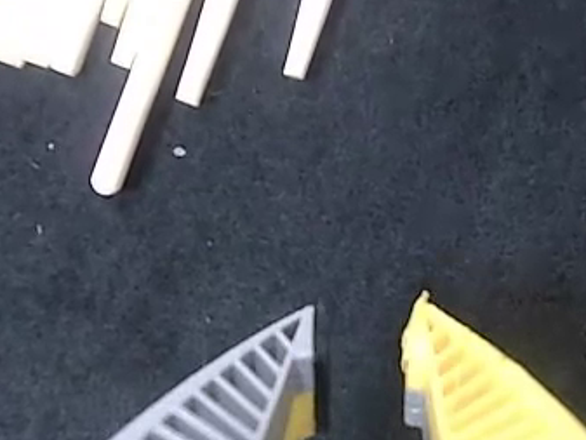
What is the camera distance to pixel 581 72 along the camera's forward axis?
13.8 centimetres

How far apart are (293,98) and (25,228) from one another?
0.192 ft

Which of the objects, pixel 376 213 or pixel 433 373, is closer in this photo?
pixel 433 373

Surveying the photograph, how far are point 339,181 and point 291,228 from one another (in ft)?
0.042

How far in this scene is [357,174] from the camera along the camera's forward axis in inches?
5.77

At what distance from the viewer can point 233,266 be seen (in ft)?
0.496

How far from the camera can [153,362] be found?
154 millimetres

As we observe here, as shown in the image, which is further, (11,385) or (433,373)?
(11,385)

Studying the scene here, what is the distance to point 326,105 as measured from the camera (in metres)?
0.148

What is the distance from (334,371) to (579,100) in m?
0.067

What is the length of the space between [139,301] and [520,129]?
7.9 centimetres

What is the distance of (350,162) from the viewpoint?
14.7 cm

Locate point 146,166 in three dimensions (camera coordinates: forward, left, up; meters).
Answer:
(0.155, 0.028, 0.010)

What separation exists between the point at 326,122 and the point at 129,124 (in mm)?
37

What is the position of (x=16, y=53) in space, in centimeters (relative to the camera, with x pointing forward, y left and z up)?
(16.0, 5.4, 3.3)

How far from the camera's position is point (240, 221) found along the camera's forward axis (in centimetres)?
15.1

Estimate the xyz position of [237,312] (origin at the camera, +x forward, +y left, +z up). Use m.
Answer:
(0.151, 0.010, -0.017)

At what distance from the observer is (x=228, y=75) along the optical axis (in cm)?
15.2

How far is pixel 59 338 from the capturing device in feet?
0.519

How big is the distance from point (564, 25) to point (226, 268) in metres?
0.077
